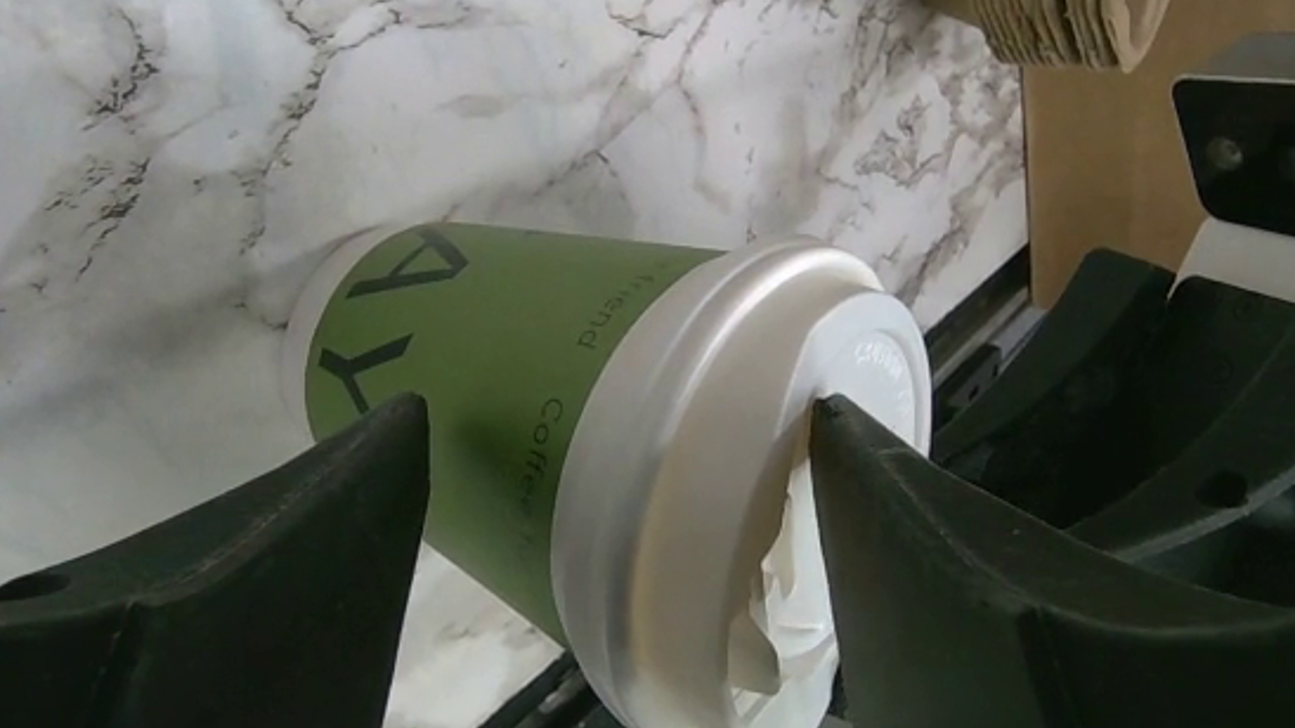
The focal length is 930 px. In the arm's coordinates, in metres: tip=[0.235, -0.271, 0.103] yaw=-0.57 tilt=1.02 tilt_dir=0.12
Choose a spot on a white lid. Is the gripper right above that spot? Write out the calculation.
White lid: at (688, 575)
Where the gripper would land: (616, 418)
Offset right in the image ≈ -0.011 m (measured in the arm's xy plane; from this camera angle, the point appears right of the landing spot)
Offset up in the image ≈ -0.014 m
Image right, in the arm's axes = (cos(yaw), sin(yaw)) = (cos(-0.57), sin(-0.57)) = (0.842, -0.540)
Image up, in the arm's axes = (-sin(yaw), cos(yaw)) = (0.540, 0.842)
Move = offset right * image right + offset up * image up = -0.011 * (0.842, -0.540) + (-0.014) * (0.540, 0.842) = (-0.017, -0.006) m
New position = tip + move = (0.235, -0.271) + (-0.017, -0.006) = (0.218, -0.277) m
Length of the move = sqrt((-0.017)^2 + (-0.006)^2) = 0.018 m
Lined up (within 0.02 m)? 0.018 < 0.02, so yes
